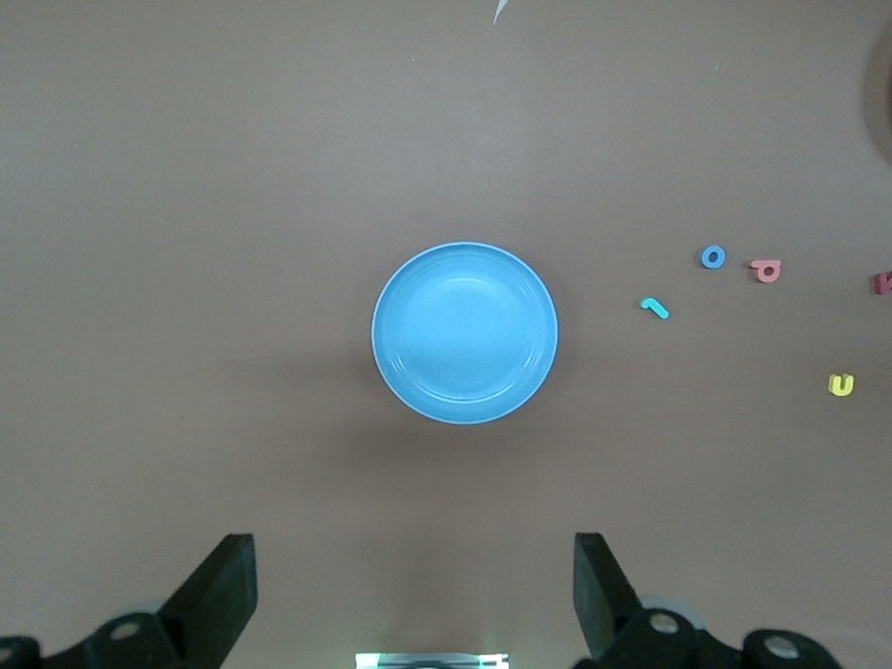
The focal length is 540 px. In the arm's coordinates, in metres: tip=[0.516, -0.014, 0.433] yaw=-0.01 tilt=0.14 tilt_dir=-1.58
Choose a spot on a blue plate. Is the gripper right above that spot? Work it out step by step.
Blue plate: at (463, 333)
Spot straight below the gripper: (440, 306)
Error right in the image ≈ 0.024 m
Error up in the image ≈ -0.031 m
Image right, in the arm's axes = (cos(yaw), sin(yaw)) = (cos(-0.01), sin(-0.01)) = (1.000, -0.010)
Image up, in the arm's axes = (-sin(yaw), cos(yaw)) = (0.010, 1.000)
Move = error right × image right + error up × image up = 0.024 × (1.000, -0.010) + (-0.031) × (0.010, 1.000) = (0.024, -0.031) m
Goal = tip + move = (0.516, -0.014) + (0.024, -0.031) = (0.540, -0.045) m
Length of the move = √(0.024² + (-0.031)²) = 0.039 m
Lined up (within 0.02 m)? 0.039 ≥ 0.02, so no
